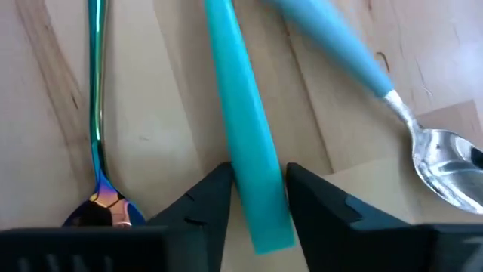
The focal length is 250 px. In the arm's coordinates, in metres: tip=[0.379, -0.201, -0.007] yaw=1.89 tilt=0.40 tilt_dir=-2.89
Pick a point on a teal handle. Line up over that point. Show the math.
Teal handle: pixel (256, 190)
Spot straight below the gripper: (264, 178)
Offset right in the picture: about -0.005 m
Offset up in the picture: about -0.003 m
Picture right, in the arm's axes = (cos(yaw), sin(yaw)) = (cos(1.89), sin(1.89)) = (-0.314, 0.949)
Picture up, in the arm's axes = (-sin(yaw), cos(yaw)) = (-0.949, -0.314)
Move = offset right * picture right + offset up * picture up = -0.005 * (-0.314, 0.949) + (-0.003) * (-0.949, -0.314) = (0.004, -0.004) m
New position = tip + move = (0.379, -0.201) + (0.004, -0.004) = (0.383, -0.205) m
Length of the move = sqrt(0.004^2 + (-0.004)^2) = 0.006 m
Lined up before the move (within 0.02 m)? 0.006 < 0.02, so yes
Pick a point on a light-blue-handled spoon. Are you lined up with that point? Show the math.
Light-blue-handled spoon: pixel (339, 45)
Spot straight below the gripper: (264, 178)
Offset right in the picture: about 0.028 m
Offset up in the picture: about 0.054 m
Picture right, in the arm's axes = (cos(yaw), sin(yaw)) = (cos(1.89), sin(1.89)) = (-0.314, 0.949)
Picture up, in the arm's axes = (-sin(yaw), cos(yaw)) = (-0.949, -0.314)
Move = offset right * picture right + offset up * picture up = 0.028 * (-0.314, 0.949) + 0.054 * (-0.949, -0.314) = (-0.060, 0.010) m
New position = tip + move = (0.379, -0.201) + (-0.060, 0.010) = (0.319, -0.191) m
Length of the move = sqrt((-0.060)^2 + 0.010^2) = 0.061 m
Lined up (within 0.02 m)? 0.061 >= 0.02, so no
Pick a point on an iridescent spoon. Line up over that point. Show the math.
Iridescent spoon: pixel (96, 113)
Spot straight below the gripper: (264, 178)
Offset right in the picture: about -0.068 m
Offset up in the picture: about 0.027 m
Picture right, in the arm's axes = (cos(yaw), sin(yaw)) = (cos(1.89), sin(1.89)) = (-0.314, 0.949)
Picture up, in the arm's axes = (-sin(yaw), cos(yaw)) = (-0.949, -0.314)
Move = offset right * picture right + offset up * picture up = -0.068 * (-0.314, 0.949) + 0.027 * (-0.949, -0.314) = (-0.004, -0.073) m
New position = tip + move = (0.379, -0.201) + (-0.004, -0.073) = (0.375, -0.274) m
Length of the move = sqrt((-0.004)^2 + (-0.073)^2) = 0.073 m
Lined up before the move (within 0.02 m)? 0.073 >= 0.02, so no
